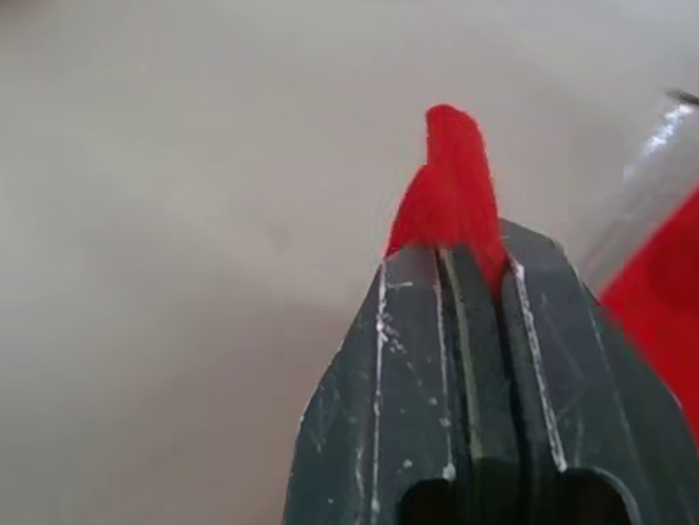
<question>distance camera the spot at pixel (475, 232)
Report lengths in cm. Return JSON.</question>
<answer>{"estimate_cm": 7.8}</answer>
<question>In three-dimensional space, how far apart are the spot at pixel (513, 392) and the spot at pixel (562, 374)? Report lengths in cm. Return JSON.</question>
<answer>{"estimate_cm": 0.5}</answer>
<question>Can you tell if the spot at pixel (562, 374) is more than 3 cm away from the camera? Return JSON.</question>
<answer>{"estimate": true}</answer>
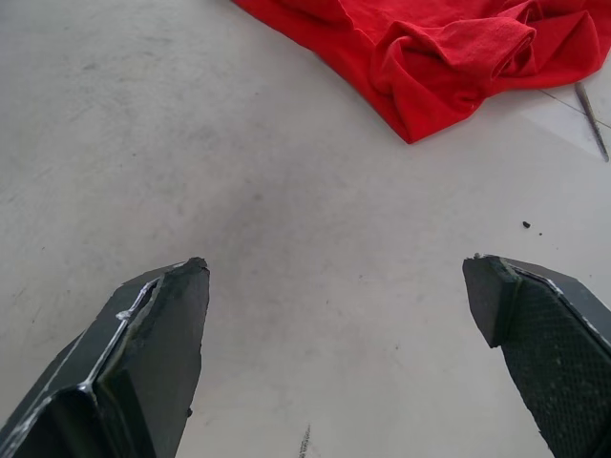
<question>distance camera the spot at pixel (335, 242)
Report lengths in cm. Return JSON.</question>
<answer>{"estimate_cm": 19.5}</answer>
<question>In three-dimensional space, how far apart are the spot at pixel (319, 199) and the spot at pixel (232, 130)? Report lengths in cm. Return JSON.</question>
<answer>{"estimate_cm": 7.4}</answer>
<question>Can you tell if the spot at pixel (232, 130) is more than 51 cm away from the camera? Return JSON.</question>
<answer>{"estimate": false}</answer>
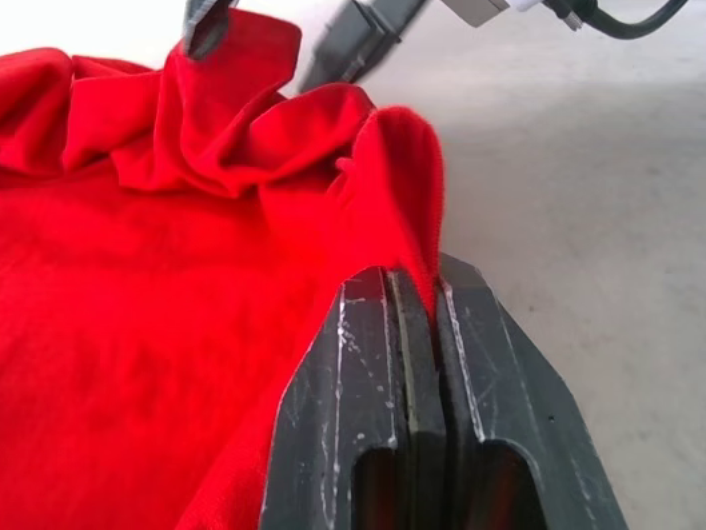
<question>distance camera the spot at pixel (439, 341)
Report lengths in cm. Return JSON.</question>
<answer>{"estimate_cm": 6.7}</answer>
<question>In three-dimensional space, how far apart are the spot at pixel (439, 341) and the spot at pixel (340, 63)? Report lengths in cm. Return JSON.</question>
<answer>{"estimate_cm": 16.5}</answer>
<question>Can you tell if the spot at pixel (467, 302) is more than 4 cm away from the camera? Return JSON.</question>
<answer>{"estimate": true}</answer>
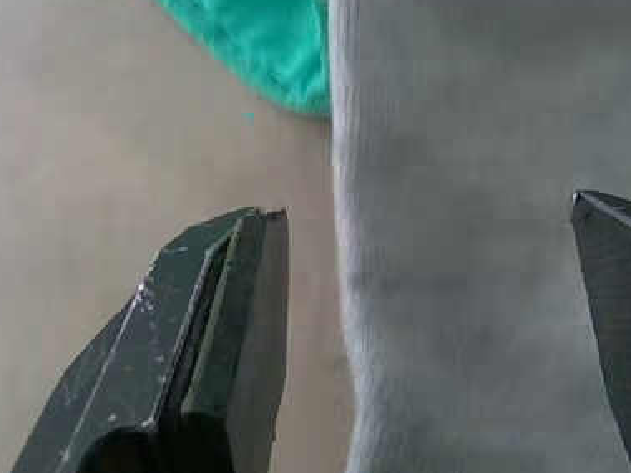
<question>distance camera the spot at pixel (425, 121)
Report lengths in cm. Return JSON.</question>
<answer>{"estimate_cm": 10.6}</answer>
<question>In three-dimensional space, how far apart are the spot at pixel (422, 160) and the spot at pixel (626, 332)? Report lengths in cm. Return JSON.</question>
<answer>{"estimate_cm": 4.2}</answer>
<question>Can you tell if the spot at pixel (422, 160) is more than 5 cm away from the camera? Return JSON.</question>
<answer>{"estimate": true}</answer>
